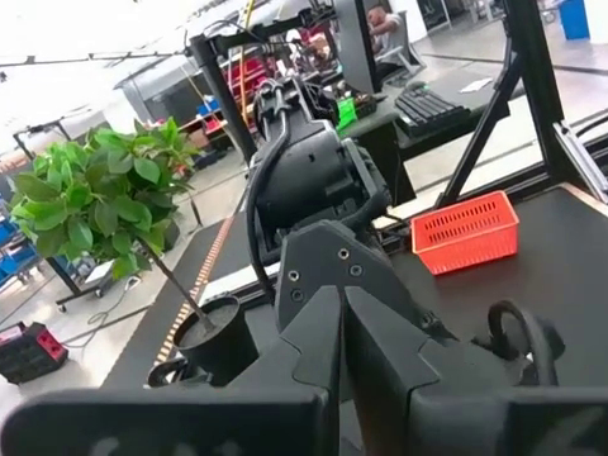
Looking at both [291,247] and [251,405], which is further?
[291,247]

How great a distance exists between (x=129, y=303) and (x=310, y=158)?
4118 millimetres

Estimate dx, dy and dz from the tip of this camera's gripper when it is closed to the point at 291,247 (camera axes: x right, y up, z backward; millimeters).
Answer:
(-16, 11, -81)

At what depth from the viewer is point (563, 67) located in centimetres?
356.3

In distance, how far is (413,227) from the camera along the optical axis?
703mm

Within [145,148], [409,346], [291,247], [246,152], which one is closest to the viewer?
[409,346]

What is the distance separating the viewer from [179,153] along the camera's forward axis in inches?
21.74

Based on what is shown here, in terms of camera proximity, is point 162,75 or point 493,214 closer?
point 493,214

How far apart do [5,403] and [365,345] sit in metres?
4.199

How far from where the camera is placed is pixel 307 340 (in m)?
0.073

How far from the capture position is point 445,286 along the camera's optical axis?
24.41 inches

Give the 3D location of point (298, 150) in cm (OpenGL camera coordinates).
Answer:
(-0.3, 4.7, -25.0)

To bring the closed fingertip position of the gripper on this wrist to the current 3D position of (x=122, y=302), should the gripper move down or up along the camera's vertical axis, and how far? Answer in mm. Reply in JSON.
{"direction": "down", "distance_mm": 717}

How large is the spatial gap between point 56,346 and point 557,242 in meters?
3.960

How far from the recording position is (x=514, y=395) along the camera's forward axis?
0.035 metres

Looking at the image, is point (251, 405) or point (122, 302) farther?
point (122, 302)

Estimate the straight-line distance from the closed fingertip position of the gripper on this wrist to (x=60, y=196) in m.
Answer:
0.456

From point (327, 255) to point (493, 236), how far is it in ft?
1.615

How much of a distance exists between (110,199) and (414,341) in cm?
48.4

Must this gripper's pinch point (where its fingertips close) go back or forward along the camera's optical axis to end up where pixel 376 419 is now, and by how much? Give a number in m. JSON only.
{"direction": "back", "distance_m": 0.036}

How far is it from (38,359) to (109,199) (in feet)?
12.213

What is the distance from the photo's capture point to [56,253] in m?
0.484

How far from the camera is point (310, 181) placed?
24.5cm

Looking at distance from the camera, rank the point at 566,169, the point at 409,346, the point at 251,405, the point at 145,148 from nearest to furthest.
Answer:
1. the point at 251,405
2. the point at 409,346
3. the point at 145,148
4. the point at 566,169

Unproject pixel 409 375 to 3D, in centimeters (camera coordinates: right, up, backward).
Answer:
(1.6, -2.2, -6.1)

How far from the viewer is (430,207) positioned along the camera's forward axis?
854 mm

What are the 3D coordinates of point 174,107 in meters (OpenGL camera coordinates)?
(-1.602, 1.492, -5.064)
